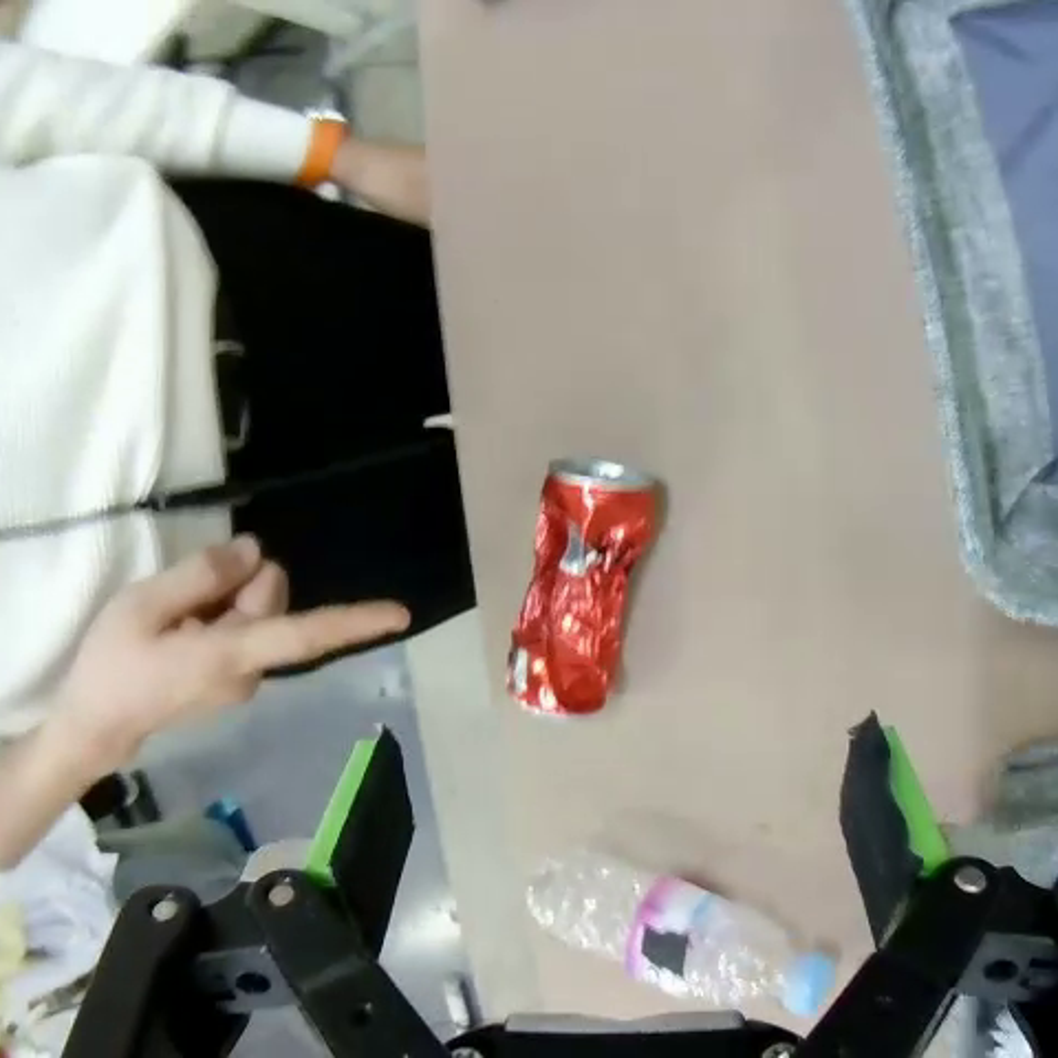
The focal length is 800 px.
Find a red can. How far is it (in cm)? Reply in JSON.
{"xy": [598, 516], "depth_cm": 35.9}
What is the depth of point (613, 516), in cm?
36.1
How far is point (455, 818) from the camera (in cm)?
195.7
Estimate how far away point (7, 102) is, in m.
0.313
